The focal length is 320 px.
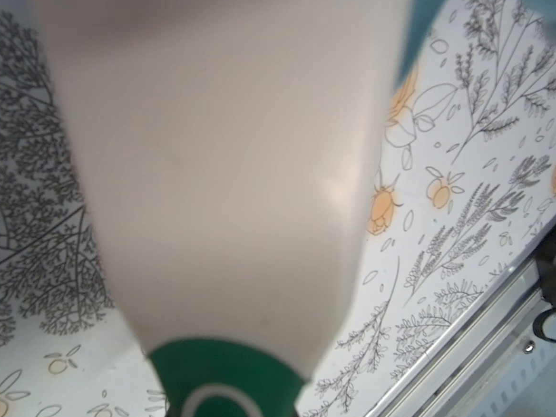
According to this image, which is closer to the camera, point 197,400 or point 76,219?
point 197,400

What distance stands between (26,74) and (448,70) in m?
0.16

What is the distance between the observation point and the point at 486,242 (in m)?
0.20

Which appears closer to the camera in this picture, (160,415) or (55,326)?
(55,326)

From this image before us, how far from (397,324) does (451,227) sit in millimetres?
56

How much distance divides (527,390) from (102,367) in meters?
0.33

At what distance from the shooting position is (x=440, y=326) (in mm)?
209

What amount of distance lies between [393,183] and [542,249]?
0.15 metres

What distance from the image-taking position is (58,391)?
103 millimetres

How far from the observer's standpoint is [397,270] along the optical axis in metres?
0.17

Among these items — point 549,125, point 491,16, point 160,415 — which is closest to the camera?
point 160,415

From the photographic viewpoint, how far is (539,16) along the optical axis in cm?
16.5

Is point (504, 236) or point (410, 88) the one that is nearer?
point (410, 88)

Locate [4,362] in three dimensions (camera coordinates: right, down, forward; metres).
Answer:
(-0.088, 0.046, 0.091)

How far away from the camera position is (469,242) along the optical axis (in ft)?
0.64

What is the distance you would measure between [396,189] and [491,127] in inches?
2.36

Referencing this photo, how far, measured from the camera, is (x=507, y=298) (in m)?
0.24

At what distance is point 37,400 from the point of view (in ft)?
0.33

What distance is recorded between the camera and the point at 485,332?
239 millimetres

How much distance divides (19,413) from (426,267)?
7.45 inches

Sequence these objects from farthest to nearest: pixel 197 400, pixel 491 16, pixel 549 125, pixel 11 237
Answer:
pixel 549 125, pixel 491 16, pixel 11 237, pixel 197 400

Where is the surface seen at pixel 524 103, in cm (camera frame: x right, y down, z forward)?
(12.0, -4.9, 18.1)

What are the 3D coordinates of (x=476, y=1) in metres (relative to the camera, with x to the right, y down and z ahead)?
(0.079, -0.079, 0.144)
